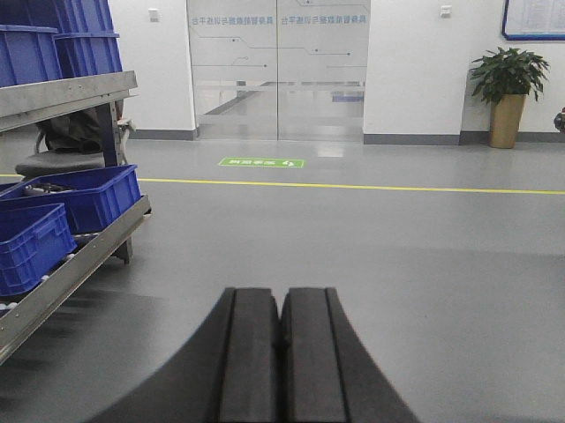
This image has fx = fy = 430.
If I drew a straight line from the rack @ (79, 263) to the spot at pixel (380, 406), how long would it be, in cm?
144.9 cm
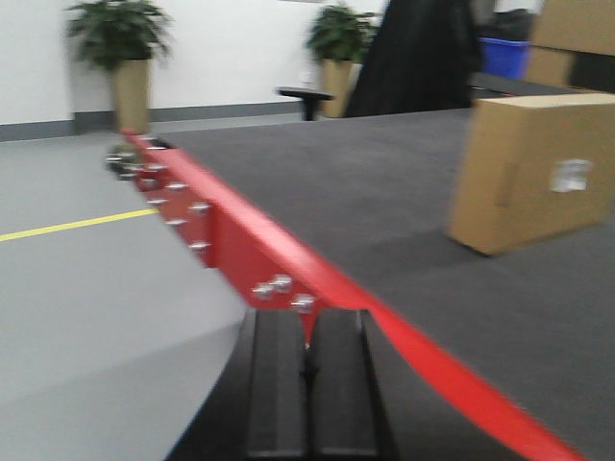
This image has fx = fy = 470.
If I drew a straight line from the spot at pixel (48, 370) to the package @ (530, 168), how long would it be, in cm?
135.2 cm
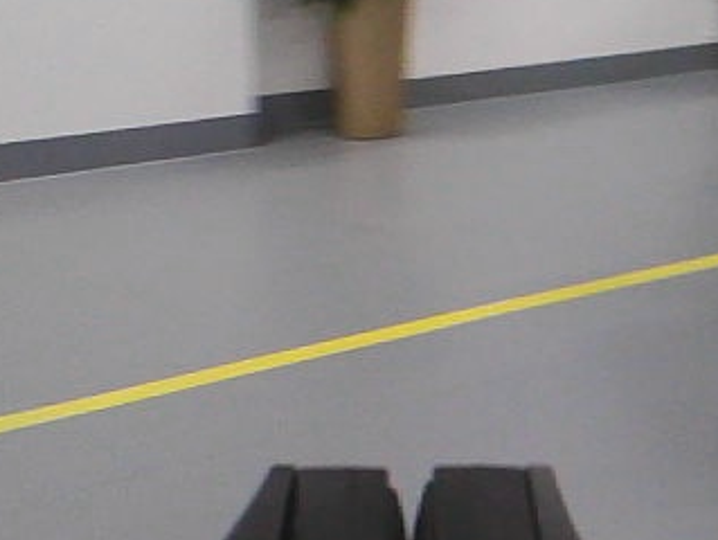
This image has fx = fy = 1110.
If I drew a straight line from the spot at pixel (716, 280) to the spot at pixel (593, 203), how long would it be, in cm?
58.3 cm
